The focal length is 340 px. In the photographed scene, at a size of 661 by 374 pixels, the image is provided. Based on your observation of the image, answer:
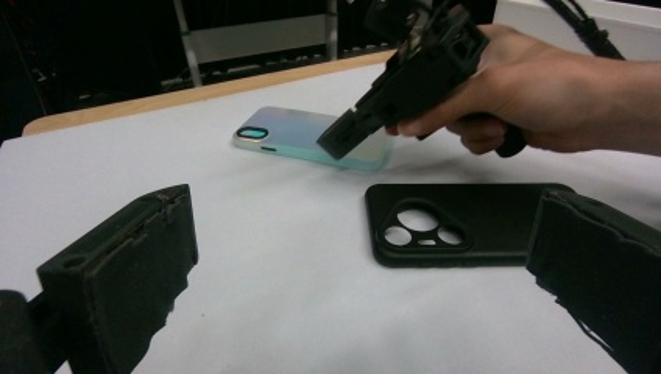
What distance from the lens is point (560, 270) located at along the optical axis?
3.14 inches

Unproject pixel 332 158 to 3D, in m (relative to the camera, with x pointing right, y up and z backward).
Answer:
(0.002, 0.026, -0.303)

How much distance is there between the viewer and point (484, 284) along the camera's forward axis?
8.11 inches

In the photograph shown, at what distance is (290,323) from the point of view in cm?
18.6

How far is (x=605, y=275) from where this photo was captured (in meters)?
0.069

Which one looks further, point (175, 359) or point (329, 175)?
point (329, 175)

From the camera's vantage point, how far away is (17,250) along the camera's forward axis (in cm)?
22.7

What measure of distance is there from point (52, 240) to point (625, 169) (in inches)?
18.36

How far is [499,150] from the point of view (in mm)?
255

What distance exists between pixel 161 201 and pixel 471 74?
0.195 meters

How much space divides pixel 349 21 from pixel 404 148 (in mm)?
2340

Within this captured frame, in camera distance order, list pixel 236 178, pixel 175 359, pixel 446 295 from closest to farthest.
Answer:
pixel 175 359
pixel 446 295
pixel 236 178

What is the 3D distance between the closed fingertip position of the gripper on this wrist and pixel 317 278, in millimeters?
109

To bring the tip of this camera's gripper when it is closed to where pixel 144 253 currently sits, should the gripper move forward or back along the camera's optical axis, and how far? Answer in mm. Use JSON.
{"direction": "back", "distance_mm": 47}

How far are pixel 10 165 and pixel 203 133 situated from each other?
0.552ft

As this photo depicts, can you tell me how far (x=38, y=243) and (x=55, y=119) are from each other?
0.264 metres

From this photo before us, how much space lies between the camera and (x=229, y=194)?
0.273 meters

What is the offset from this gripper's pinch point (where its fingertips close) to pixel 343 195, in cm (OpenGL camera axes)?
(0.1, 0.1, -15.9)

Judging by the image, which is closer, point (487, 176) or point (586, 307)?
point (586, 307)

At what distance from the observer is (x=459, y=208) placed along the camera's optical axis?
24.4 centimetres

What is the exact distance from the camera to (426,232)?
0.741 feet

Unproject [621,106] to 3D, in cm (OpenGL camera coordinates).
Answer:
(16.8, 4.7, -19.4)

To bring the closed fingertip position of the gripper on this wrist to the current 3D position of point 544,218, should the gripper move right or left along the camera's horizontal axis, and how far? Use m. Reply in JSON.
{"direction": "right", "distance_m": 0.043}

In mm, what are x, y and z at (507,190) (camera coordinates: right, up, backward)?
(137, -2, -262)

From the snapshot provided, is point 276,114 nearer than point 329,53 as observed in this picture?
Yes

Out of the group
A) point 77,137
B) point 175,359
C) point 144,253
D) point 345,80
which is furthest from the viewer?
point 345,80

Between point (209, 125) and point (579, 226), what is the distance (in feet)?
1.154
